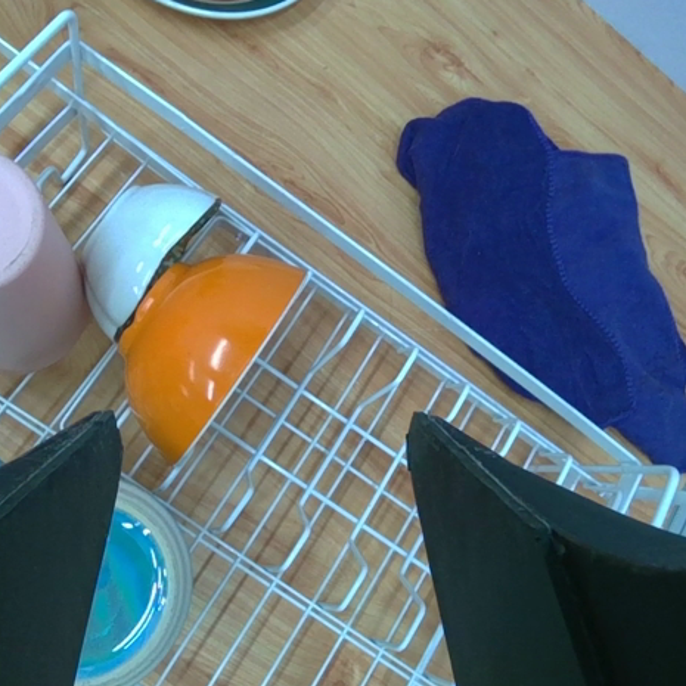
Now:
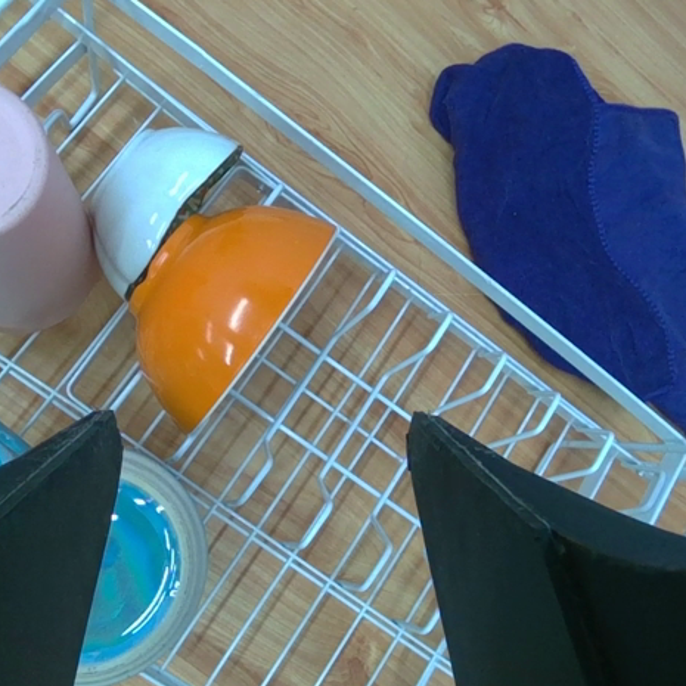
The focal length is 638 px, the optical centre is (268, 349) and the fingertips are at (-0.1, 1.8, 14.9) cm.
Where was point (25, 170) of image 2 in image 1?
[24, 229]
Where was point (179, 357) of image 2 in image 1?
[164, 394]
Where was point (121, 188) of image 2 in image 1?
[110, 239]
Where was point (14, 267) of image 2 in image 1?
[11, 315]
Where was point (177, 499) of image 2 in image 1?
[165, 525]
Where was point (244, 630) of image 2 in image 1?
[230, 655]
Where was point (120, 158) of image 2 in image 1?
[108, 212]
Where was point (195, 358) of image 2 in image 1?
[179, 395]
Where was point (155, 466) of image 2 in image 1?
[144, 495]
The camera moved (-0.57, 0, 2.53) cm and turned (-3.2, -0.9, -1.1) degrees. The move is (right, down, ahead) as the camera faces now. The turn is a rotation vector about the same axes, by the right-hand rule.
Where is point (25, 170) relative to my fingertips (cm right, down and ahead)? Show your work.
Match in image 1: (24, 229)
Lens distortion: small
With the camera's turn undone = (24, 229) rotated by (3.2, 0.9, 1.1) degrees = (35, 188)
Shift in y = 188 − 170 = 18 px
Pixels from centre = 188 − 349 = -161 px
Depth = (focal length × move down − pixels from centre × move ahead) ÷ shift = (638 × 0 − (-161) × 2.53) ÷ 18 = (0 − (-407.33)) ÷ 18 = 407.33 ÷ 18 = 22.6 cm
Right of the camera = (x − centre x) × depth ÷ focal length = (25 − 268) × 22.6 ÷ 638 = -8.6 cm
Down from the camera = (y − centre y) × depth ÷ focal length = (170 − 349) × 22.6 ÷ 638 = -6.3 cm
Offset = (right, down, depth) − fingertips = (-8.6, -6.3, 22.6) − (-0.1, 1.8, 14.9) = (-8.5, -8.1, 7.7) cm
Would closing now pinch that exact spot? no
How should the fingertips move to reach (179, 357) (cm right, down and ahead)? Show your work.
Match in image 1: (164, 394)
Lens distortion: small
With the camera's turn undone = (164, 394) rotated by (3.2, 0.9, 1.1) degrees = (174, 356)
Shift in x = 174 − 179 = -5 px, too small to triangulate
Depth by eye ≈ 25.8 cm
Right of the camera = (x − centre x) × depth ÷ focal length = (179 − 268) × 25.8 ÷ 638 = -3.6 cm
Down from the camera = (y − centre y) × depth ÷ focal length = (357 − 349) × 25.8 ÷ 638 = 0.3 cm
Offset = (right, down, depth) − fingertips = (-3.6, 0.3, 25.8) − (-0.1, 1.8, 14.9) = (-3.5, -1.5, 10.9) cm
Would closing now pinch that exact spot? no
